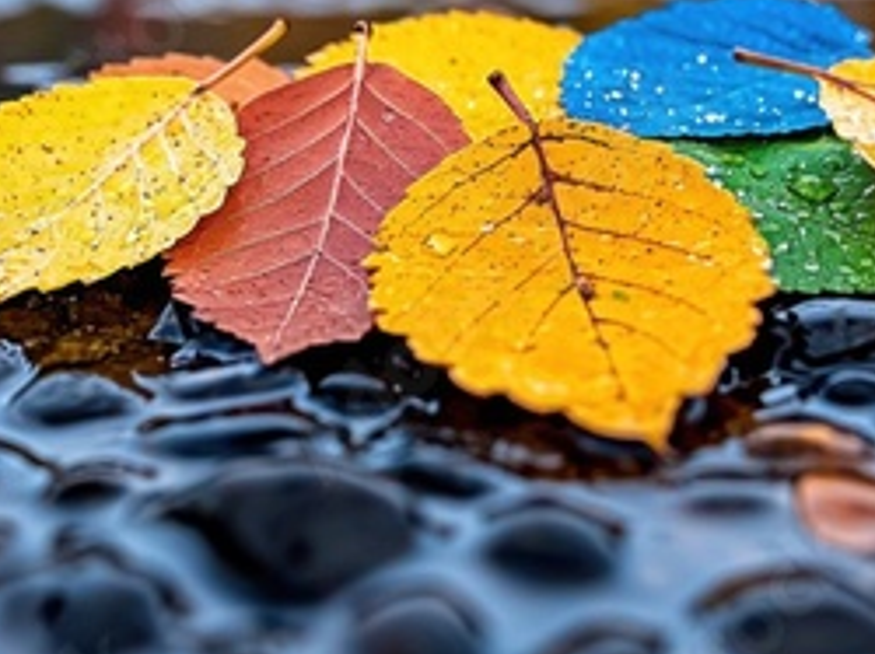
the pile of leaves depth estimate (m)	0.334
depth diff the blue leaf located at <705, 71> - the red leaf located at <313, 208> (m)	0.052
measured depth of the orange leaf located at <572, 274> (m)	0.316
measured depth of pixel <467, 253> (m)	0.322
farther object (pixel <411, 148> | pixel <481, 344>)	pixel <411, 148>
